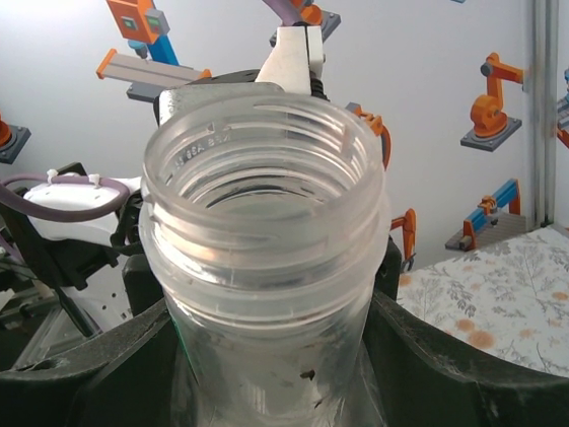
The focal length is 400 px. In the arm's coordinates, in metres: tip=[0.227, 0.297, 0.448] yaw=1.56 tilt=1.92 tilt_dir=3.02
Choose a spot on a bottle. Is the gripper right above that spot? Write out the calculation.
Bottle: at (292, 303)
Spot straight below the gripper: (282, 293)
Offset right in the picture ≈ 0.010 m
Offset up in the picture ≈ -0.044 m
Picture right, in the arm's axes = (cos(yaw), sin(yaw)) = (cos(1.56), sin(1.56)) = (0.011, 1.000)
Picture up, in the arm's axes = (-sin(yaw), cos(yaw)) = (-1.000, 0.011)
Move = offset right × picture right + offset up × picture up = 0.010 × (0.011, 1.000) + (-0.044) × (-1.000, 0.011) = (0.044, 0.010) m
New position = tip + move = (0.227, 0.297) + (0.044, 0.010) = (0.271, 0.307) m
Distance to move = √(0.044² + 0.010²) = 0.045 m
Lined up (within 0.02 m)? 0.045 ≥ 0.02, so no
